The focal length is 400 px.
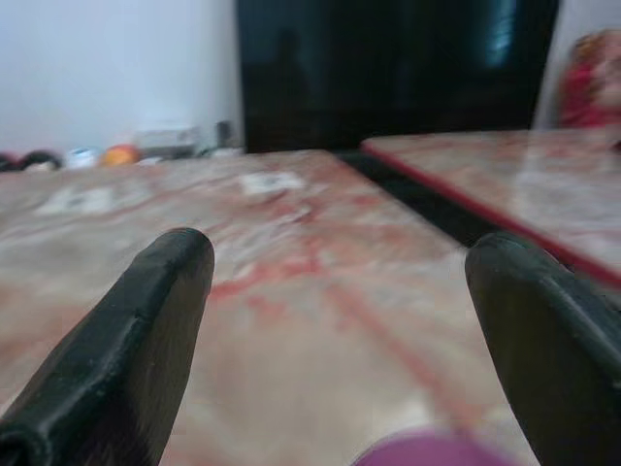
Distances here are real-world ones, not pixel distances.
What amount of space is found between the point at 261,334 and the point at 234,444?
9.4 centimetres

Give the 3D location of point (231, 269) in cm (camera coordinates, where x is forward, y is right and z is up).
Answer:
(39.3, -8.0, -3.8)

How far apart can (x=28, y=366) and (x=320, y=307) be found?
0.22m

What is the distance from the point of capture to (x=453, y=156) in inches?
31.09

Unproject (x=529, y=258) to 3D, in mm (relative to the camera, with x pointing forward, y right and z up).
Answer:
(81, 46, -6)

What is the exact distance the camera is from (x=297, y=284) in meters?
0.37

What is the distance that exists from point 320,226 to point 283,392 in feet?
0.86

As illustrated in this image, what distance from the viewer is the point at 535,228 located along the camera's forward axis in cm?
45.9

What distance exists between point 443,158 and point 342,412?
64.1 centimetres

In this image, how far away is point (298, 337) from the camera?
301mm

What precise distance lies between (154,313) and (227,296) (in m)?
0.29

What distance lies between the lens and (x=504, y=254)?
3.44 inches

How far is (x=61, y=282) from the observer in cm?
37.4

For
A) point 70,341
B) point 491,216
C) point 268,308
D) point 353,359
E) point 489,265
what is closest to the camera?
point 70,341

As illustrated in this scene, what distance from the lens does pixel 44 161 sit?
1.05 m

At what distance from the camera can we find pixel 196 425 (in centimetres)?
22.9

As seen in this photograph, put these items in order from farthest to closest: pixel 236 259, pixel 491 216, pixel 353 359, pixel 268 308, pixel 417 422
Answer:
pixel 491 216 → pixel 236 259 → pixel 268 308 → pixel 353 359 → pixel 417 422

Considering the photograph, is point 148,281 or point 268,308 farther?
point 268,308

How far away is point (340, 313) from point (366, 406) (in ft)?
0.31

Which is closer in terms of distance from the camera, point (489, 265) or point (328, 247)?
point (489, 265)

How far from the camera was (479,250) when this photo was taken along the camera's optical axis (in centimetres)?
9.8

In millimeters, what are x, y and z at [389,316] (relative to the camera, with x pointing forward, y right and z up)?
(324, 66, -71)
